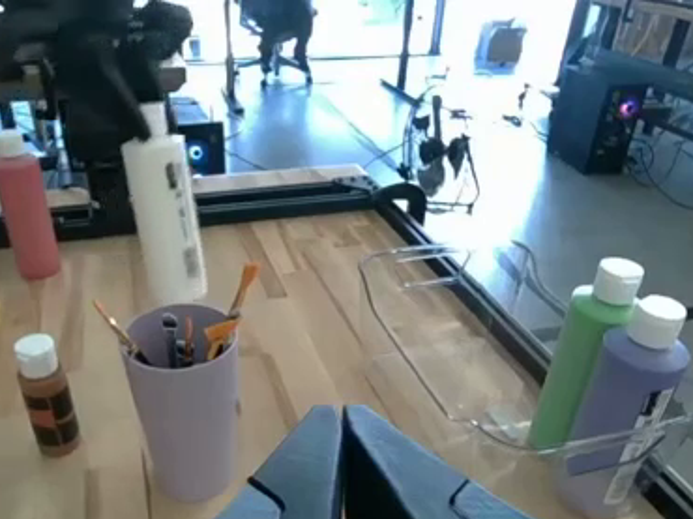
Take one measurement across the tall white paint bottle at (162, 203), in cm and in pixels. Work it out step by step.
Real size ≈ 4.8 cm
Endpoints: (133, 208), (194, 198)
Apparent size = sqrt((194 - 133)^2 + (208 - 198)^2) = 62 px
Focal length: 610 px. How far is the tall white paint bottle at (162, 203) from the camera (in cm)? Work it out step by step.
Distance = focal length * real size / apparent size = 610 * 4.8 / 62 = 47.2 cm
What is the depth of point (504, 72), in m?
4.842
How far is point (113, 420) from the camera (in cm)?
51.3
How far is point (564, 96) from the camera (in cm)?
331.2
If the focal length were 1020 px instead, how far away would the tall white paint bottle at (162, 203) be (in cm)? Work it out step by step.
Distance = focal length * real size / apparent size = 1020 * 4.8 / 62 = 79.0 cm
